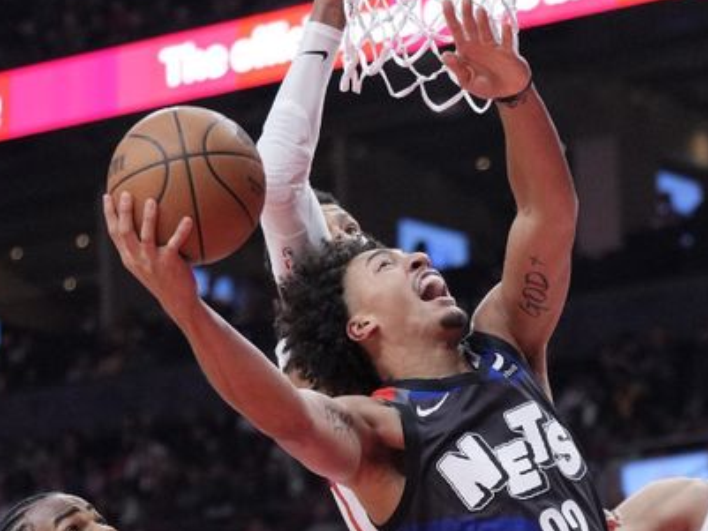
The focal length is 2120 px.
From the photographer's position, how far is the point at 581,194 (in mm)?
22429

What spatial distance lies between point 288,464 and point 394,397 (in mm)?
16009

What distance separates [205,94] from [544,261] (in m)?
14.2

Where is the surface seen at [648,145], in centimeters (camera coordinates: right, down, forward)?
(315, -129, 2254)

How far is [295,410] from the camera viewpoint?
3694mm

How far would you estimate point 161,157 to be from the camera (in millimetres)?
3720

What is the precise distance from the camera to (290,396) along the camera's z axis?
3.68 meters

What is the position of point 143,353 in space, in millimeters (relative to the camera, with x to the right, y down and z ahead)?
(-2243, 945, 22870)

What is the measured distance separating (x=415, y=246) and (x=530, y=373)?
19834 millimetres

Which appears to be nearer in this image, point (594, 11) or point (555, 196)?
point (555, 196)

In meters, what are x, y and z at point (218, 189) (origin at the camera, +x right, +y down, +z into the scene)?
(-0.24, -0.13, 3.75)

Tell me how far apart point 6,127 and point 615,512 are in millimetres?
15017

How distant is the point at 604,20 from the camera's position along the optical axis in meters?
19.9

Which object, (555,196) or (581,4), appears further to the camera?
(581,4)

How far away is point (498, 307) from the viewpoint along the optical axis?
4.26 metres

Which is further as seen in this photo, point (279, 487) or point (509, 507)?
point (279, 487)

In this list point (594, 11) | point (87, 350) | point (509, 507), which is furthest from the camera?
point (87, 350)

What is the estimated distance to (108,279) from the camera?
25.7 m

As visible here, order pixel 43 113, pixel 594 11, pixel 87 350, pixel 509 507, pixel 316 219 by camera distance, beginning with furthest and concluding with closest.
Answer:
pixel 87 350 > pixel 43 113 > pixel 594 11 > pixel 316 219 > pixel 509 507

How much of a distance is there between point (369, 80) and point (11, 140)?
132 inches

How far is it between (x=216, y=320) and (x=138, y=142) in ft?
1.23

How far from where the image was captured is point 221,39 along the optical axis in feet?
59.2

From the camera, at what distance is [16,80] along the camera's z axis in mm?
19528
